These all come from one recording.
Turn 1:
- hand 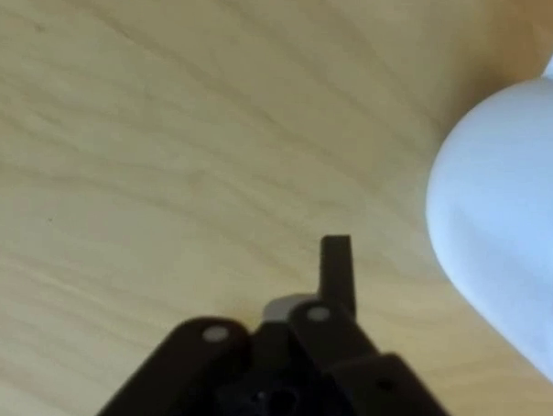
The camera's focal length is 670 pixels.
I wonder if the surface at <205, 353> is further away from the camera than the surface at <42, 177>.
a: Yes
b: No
b
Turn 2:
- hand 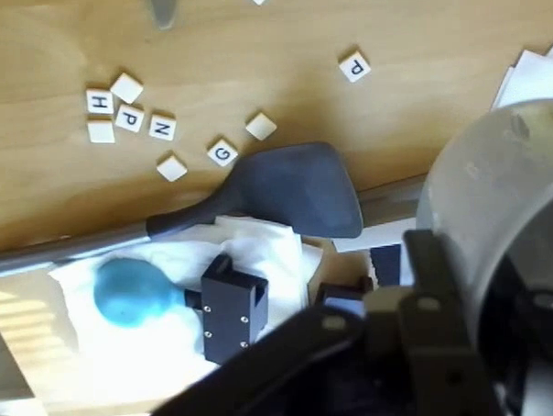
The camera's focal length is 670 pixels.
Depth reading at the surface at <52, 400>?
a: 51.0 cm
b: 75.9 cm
b
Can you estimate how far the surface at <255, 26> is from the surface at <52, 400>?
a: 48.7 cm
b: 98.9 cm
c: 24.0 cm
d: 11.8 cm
a
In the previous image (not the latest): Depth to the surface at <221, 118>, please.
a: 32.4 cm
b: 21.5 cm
b
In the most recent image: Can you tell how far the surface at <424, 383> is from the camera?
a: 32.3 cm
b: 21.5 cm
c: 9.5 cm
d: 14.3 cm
c
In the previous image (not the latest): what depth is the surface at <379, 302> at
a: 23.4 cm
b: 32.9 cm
a
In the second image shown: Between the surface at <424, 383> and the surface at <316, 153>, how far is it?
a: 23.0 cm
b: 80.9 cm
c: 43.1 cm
c
